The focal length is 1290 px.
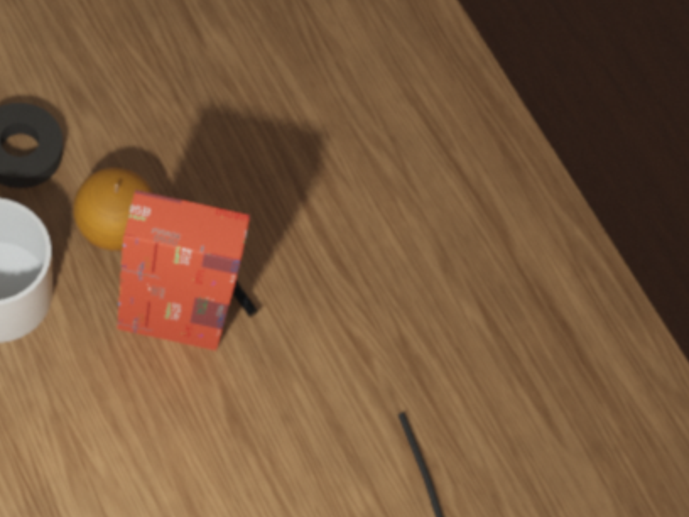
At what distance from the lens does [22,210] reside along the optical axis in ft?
3.171

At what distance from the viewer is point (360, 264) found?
3.563 ft

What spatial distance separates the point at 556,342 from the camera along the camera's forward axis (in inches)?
42.90

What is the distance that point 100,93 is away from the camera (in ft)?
3.636

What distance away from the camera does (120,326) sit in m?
1.015

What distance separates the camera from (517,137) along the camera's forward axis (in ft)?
3.830

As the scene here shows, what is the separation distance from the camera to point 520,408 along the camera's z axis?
1.059m
